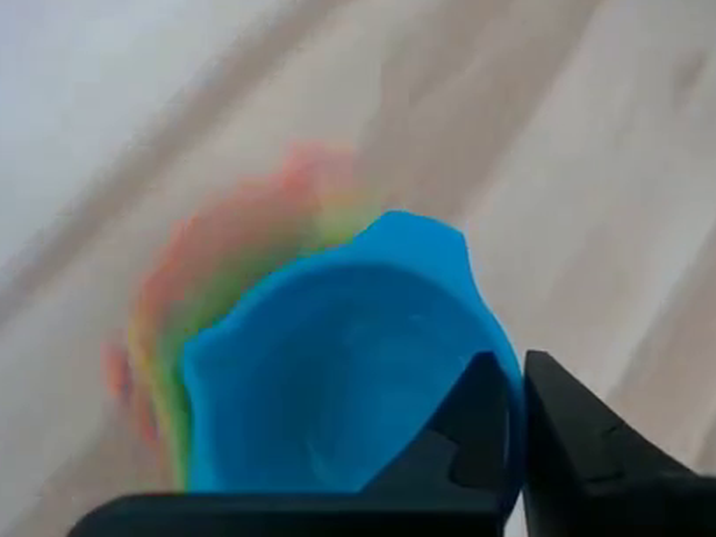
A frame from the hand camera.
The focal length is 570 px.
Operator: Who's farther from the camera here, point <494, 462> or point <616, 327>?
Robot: point <616, 327>
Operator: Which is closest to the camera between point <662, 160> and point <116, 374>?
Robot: point <116, 374>
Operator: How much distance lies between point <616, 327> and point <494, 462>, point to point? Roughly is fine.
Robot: 169 millimetres
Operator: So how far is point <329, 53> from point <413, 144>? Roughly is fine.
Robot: 48 millimetres
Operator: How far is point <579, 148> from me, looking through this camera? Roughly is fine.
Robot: 224 millimetres
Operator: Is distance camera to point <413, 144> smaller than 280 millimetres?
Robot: yes
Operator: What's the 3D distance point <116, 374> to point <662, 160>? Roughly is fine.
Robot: 224 millimetres
